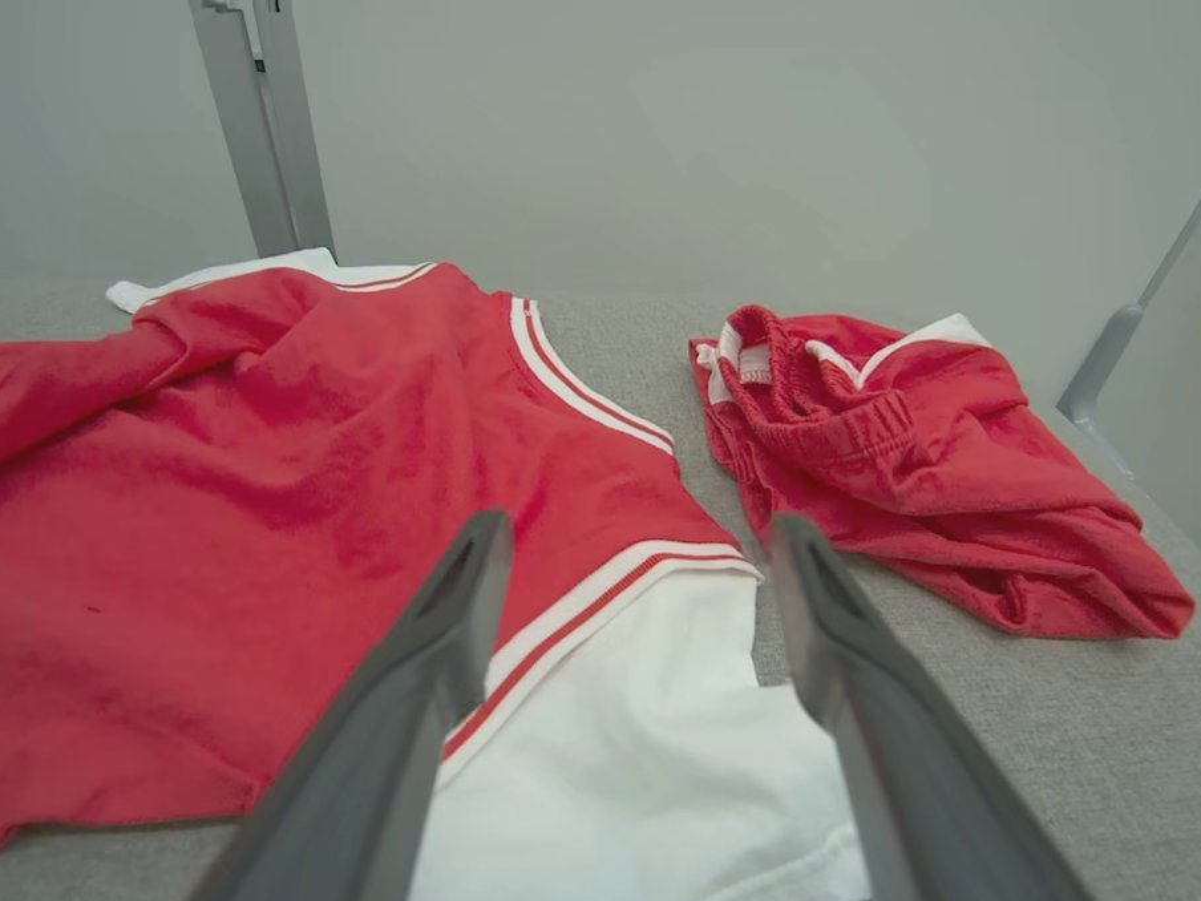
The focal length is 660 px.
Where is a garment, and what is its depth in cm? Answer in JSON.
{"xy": [877, 433], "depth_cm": 21.2}
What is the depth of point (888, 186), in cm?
66.8
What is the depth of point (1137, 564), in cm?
21.6
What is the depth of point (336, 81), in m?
0.56
